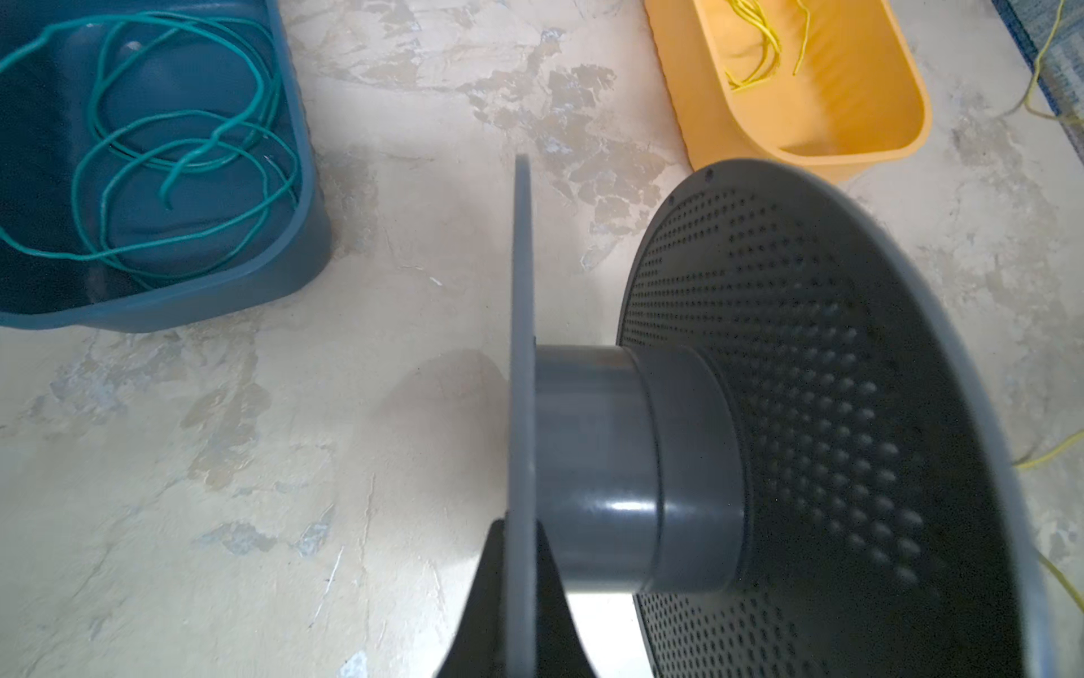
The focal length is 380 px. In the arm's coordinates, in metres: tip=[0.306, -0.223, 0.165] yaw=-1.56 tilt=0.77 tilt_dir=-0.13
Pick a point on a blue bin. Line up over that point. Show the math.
Blue bin: pixel (288, 250)
Going straight down, the gripper lands at: (483, 489)
Gap right in the picture ≈ -0.105 m
Gap up in the picture ≈ 0.113 m
Picture right, in the arm's axes = (cos(yaw), sin(yaw)) = (cos(-1.56), sin(-1.56)) = (0.011, -1.000)
Picture up, in the arm's axes = (-sin(yaw), cos(yaw)) = (1.000, 0.011)
Move = gap right × picture right + gap up × picture up = -0.105 × (0.011, -1.000) + 0.113 × (1.000, 0.011) = (0.112, 0.106) m
New position = tip + move = (0.306, -0.223) + (0.112, 0.106) = (0.418, -0.117) m
Distance to move = √(0.112² + 0.106²) = 0.154 m
Lined up before moving (within 0.02 m)? 0.154 ≥ 0.02, so no
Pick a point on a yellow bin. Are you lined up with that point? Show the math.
Yellow bin: pixel (833, 118)
Going straight down, the gripper lands at: (483, 489)
Gap right in the picture ≈ 0.295 m
Gap up in the picture ≈ 0.276 m
Picture right, in the arm's axes = (cos(yaw), sin(yaw)) = (cos(-1.56), sin(-1.56)) = (0.011, -1.000)
Picture up, in the arm's axes = (-sin(yaw), cos(yaw)) = (1.000, 0.011)
Move = gap right × picture right + gap up × picture up = 0.295 × (0.011, -1.000) + 0.276 × (1.000, 0.011) = (0.279, -0.292) m
New position = tip + move = (0.306, -0.223) + (0.279, -0.292) = (0.585, -0.515) m
Distance to move = √(0.279² + (-0.292)²) = 0.404 m
Lined up (within 0.02 m)? 0.404 ≥ 0.02, so no
